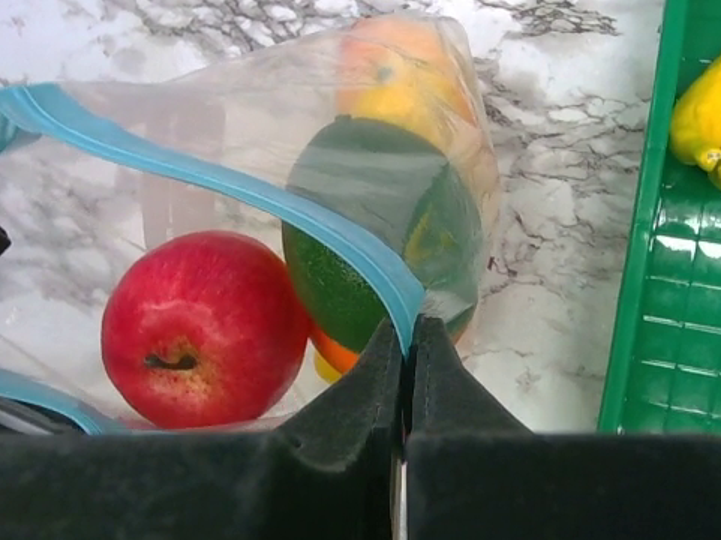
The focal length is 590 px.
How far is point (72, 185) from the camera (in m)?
0.465
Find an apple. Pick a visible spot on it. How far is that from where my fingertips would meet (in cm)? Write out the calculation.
Where the fingertips would meet: pixel (419, 330), depth ≈ 14.9 cm
Apple: pixel (206, 324), depth ≈ 20.5 cm
Ahead = object depth - fingertip depth = 20.5 - 14.9 = 5.6 cm
Right of the fingertips ≈ -7.7 cm
Down from the fingertips ≈ 0.6 cm
Total distance = √(ahead² + right² + down²) = √(5.6² + (-7.7)² + 0.6²) = 9.5 cm
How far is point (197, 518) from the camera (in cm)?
3.0
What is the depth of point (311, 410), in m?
0.087
